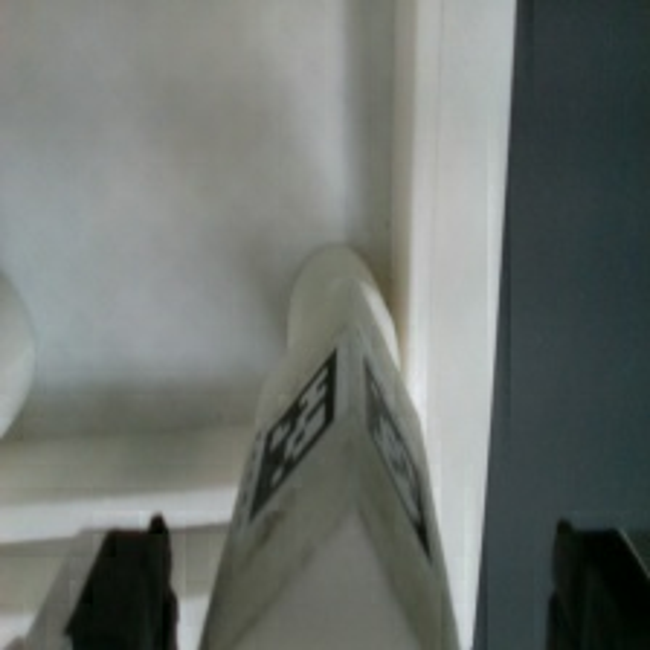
Prompt: How far do you reckon the point at (7, 123) is from the point at (103, 355)?
1) 4.6 cm
2) 1.0 cm
3) 2.8 cm
4) 1.6 cm
Response: 1

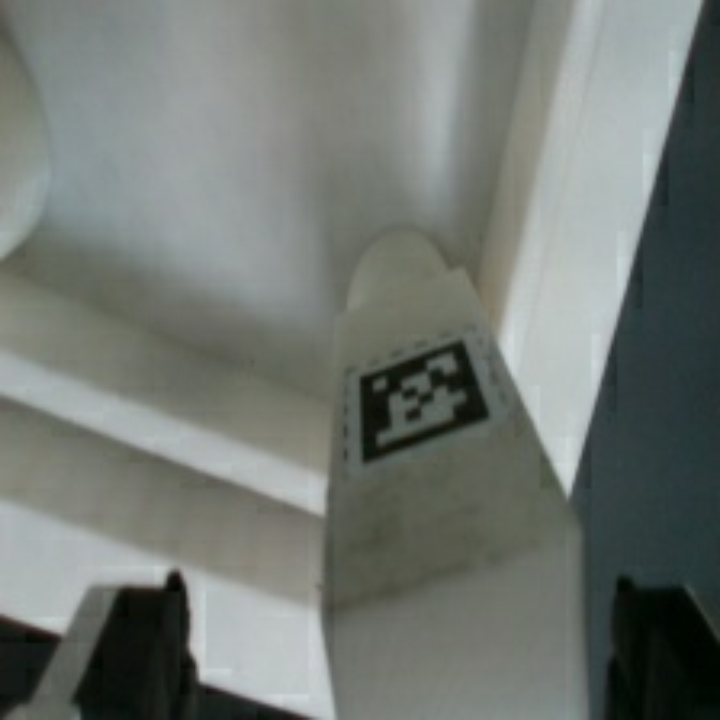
Prompt: How far do you reckon the point at (303, 583) is from the point at (454, 425)?
1) 11.9 cm
2) 7.5 cm
Response: 2

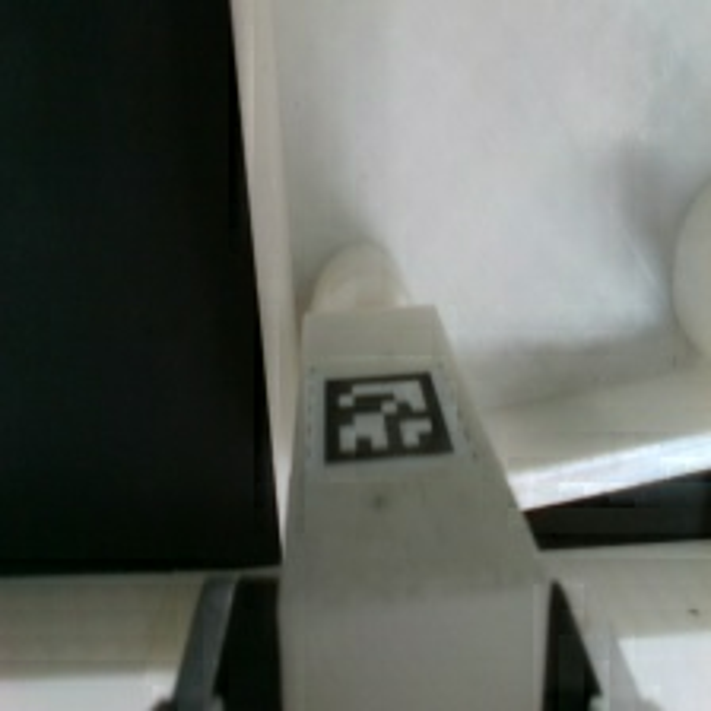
Prompt: How far do you reckon the point at (93, 598) is from the point at (198, 287)?
1) 13.1 cm
2) 6.2 cm
Response: 2

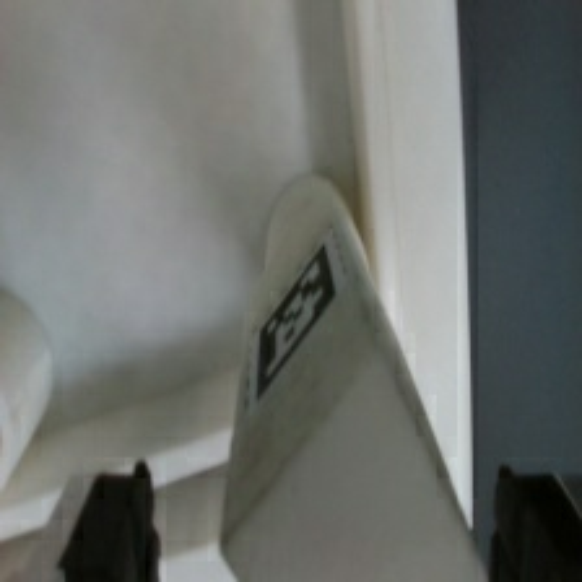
Prompt: How far do you reckon the point at (424, 383) is from the point at (279, 250)?
1) 9.7 cm
2) 2.8 cm
3) 5.2 cm
Response: 3

